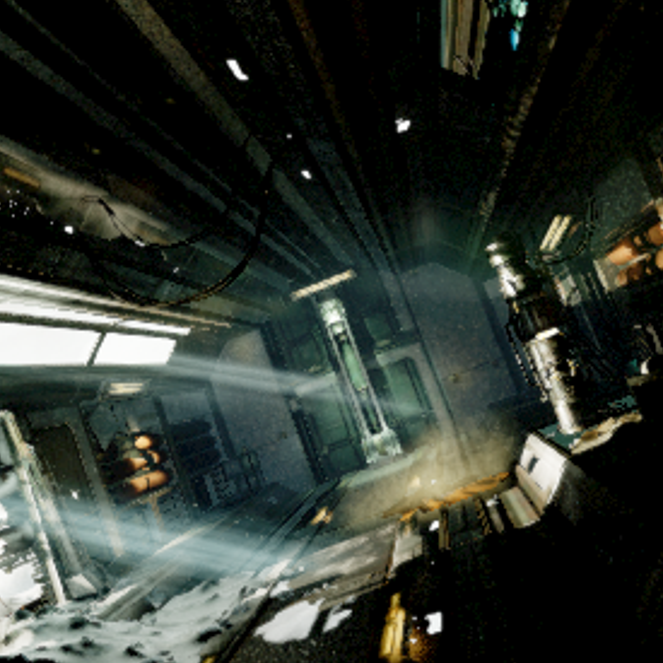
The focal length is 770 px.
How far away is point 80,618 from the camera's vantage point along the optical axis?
8.11 m

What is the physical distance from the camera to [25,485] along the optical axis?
33.5ft

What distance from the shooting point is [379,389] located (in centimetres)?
1857

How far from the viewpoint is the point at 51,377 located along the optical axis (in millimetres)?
11019

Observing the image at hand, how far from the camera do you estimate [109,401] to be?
44.9ft

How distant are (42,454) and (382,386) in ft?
31.9

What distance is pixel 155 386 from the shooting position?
15.5 metres

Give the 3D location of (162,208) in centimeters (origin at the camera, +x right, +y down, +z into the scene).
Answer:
(-225, -165, 1014)

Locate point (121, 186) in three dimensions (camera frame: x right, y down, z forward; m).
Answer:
(-2.42, -1.68, 8.77)

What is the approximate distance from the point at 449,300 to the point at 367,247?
4.23 m

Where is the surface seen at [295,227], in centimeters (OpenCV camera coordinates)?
(-63, -179, 1305)

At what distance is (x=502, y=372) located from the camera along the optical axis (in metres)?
18.2

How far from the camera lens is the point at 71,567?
1019cm

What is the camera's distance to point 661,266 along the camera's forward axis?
8597 millimetres

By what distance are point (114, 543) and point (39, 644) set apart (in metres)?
3.96
